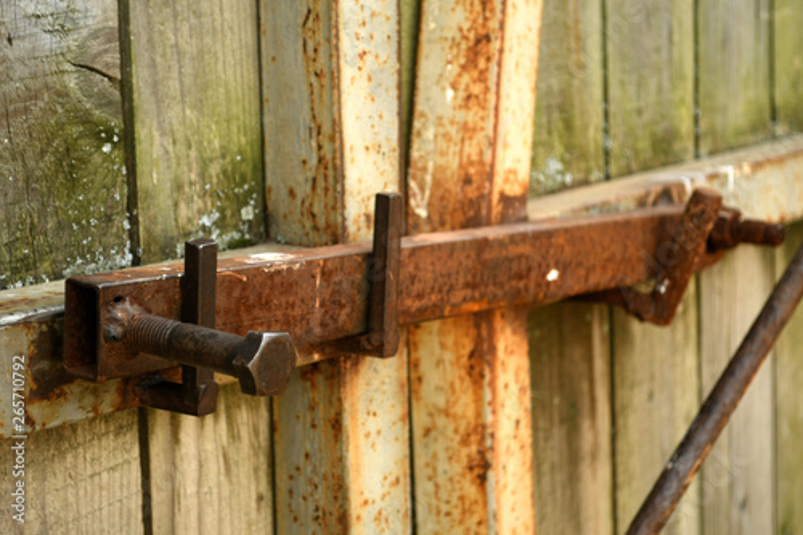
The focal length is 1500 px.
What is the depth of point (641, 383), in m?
1.276
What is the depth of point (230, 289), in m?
0.778
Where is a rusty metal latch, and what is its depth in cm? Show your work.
Position in the image: (373, 291)
Edge pixels: (65, 344), (782, 228)
Span in pixels = sqrt((782 - 65)**2 + (344 - 228)**2) = 726 px
Real span ~ 40.8 cm
Distance from the camera = focal length * real span / span in pixels = 1500 * 40.8 / 726 = 84.3 cm
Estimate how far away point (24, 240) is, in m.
0.792
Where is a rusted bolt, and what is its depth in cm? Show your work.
Position in the image: (209, 347)
Edge pixels: (110, 325), (291, 370)
Span in pixels = sqrt((291 - 110)**2 + (370 - 325)**2) = 187 px
Real span ~ 8.6 cm
Distance from the camera = focal length * real span / span in pixels = 1500 * 8.6 / 187 = 69.0 cm
